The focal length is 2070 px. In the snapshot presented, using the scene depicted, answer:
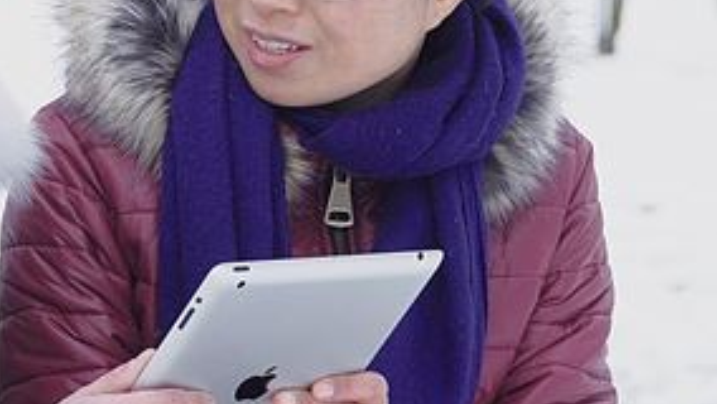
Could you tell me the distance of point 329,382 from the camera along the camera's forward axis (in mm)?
2095

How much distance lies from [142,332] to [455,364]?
388mm

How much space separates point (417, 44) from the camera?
2563 millimetres

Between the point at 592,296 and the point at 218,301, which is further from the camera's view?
the point at 592,296

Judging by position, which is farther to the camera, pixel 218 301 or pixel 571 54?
pixel 571 54

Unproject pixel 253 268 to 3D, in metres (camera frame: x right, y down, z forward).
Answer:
(-0.09, 0.06, 1.83)

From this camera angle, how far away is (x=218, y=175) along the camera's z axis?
245 cm

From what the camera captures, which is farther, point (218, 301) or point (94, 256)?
point (94, 256)

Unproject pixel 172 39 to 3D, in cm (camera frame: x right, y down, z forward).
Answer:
(-23, -20, 255)

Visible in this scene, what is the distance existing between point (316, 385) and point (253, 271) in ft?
0.98

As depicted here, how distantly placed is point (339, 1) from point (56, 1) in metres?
0.39

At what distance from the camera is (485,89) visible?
251cm

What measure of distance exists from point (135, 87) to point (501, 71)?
45 centimetres

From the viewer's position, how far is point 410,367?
253 cm

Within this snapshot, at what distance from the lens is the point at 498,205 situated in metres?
2.59

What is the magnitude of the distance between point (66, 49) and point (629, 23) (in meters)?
9.70

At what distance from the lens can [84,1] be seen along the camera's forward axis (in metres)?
2.53

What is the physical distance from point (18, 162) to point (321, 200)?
15.4 inches

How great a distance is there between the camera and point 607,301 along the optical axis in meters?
2.70

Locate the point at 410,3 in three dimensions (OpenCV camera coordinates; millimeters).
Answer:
(62, -236, 2476)

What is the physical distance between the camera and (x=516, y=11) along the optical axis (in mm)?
2686
